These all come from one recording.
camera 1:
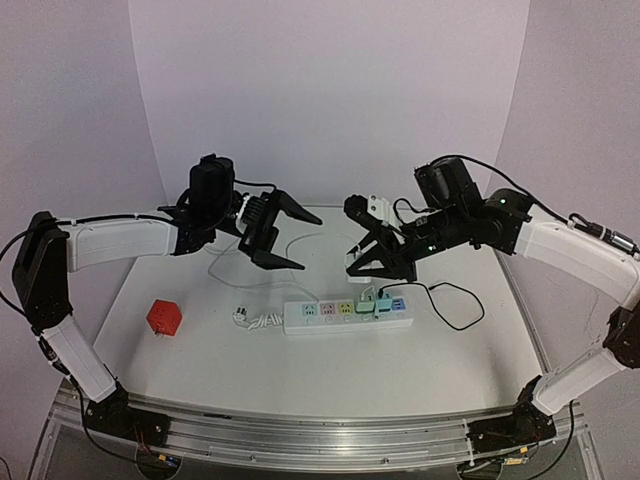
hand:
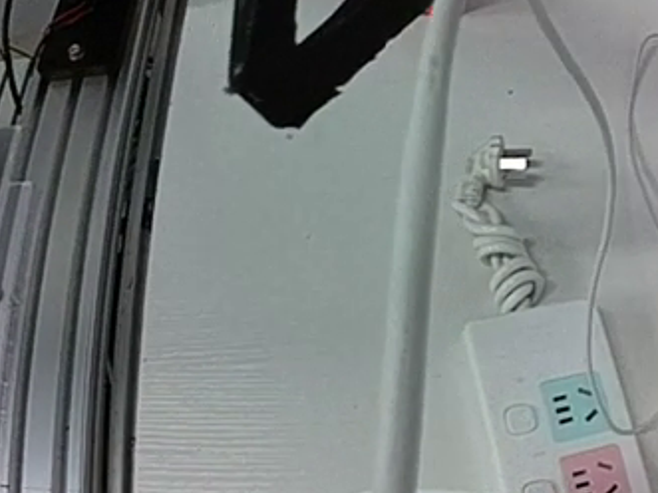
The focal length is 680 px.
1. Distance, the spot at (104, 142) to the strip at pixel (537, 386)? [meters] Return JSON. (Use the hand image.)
{"value_m": 0.333}
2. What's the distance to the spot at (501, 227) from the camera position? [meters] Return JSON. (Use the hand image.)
{"value_m": 0.407}
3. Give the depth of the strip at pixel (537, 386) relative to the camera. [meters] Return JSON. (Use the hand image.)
{"value_m": 0.345}
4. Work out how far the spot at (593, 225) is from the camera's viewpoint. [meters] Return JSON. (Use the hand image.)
{"value_m": 0.420}
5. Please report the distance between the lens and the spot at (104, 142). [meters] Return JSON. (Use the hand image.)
{"value_m": 0.470}
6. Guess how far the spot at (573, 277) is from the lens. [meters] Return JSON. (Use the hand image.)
{"value_m": 0.405}
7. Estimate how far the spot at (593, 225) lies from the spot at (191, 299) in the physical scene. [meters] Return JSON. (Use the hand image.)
{"value_m": 0.260}
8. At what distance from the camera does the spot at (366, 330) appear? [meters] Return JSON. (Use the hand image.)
{"value_m": 0.402}
